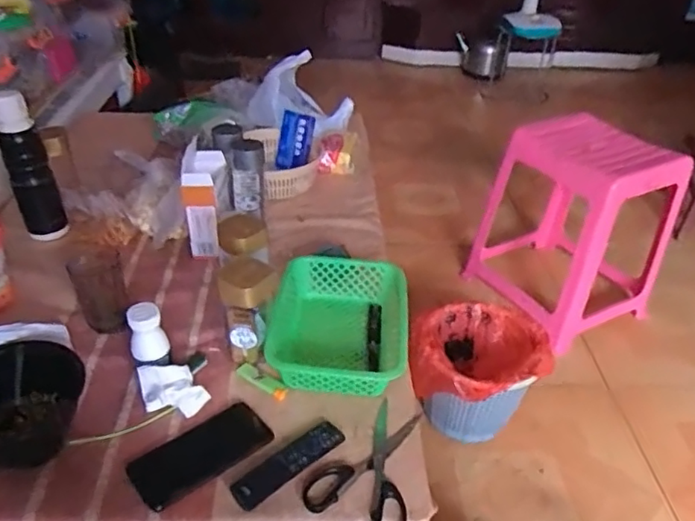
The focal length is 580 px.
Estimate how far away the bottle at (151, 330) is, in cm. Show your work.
Edge pixels: (143, 301), (153, 365)
True span ≈ 8.2 cm
Span in pixels = √((153 − 143)² + (365 − 301)²) = 65 px
Depth = focal length × true span / span in pixels = 580 × 8.2 / 65 = 73.2 cm
